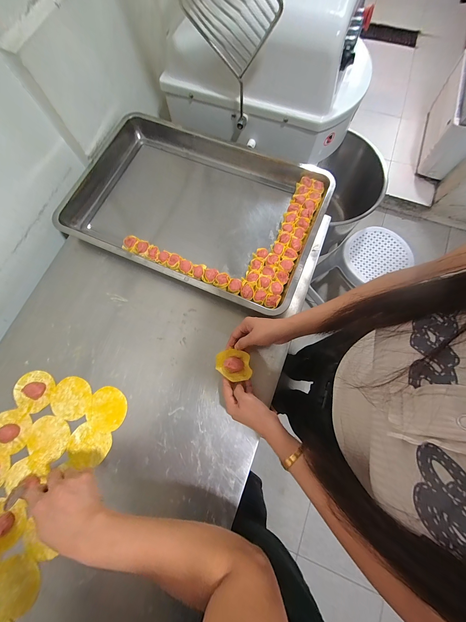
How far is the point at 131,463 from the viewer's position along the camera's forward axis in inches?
17.18

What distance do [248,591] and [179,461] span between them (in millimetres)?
227

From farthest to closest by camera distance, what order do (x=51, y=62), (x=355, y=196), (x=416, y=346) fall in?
(x=355, y=196) → (x=51, y=62) → (x=416, y=346)

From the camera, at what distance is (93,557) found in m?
0.283

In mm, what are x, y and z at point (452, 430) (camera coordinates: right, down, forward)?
(137, 74, 141)

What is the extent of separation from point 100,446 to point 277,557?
0.465 m

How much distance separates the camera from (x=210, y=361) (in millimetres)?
489

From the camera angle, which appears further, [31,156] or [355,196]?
[355,196]

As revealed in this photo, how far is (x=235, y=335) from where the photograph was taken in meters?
0.444

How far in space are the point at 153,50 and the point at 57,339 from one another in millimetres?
843

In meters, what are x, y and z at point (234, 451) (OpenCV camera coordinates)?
(0.002, 0.273, 0.439)

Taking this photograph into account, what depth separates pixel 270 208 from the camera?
0.590 meters

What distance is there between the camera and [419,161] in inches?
51.03

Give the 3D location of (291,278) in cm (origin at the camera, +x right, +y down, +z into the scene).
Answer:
(13.0, -7.3, 50.4)

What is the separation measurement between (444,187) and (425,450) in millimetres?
1724

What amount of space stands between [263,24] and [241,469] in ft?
2.784

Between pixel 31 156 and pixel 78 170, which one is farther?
pixel 78 170

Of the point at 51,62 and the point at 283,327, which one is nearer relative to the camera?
the point at 283,327

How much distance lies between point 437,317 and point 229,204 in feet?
1.794

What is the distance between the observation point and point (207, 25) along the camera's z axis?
1.491ft

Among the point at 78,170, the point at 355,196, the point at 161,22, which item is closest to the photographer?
the point at 78,170

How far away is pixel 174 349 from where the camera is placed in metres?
0.499

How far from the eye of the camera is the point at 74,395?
470mm
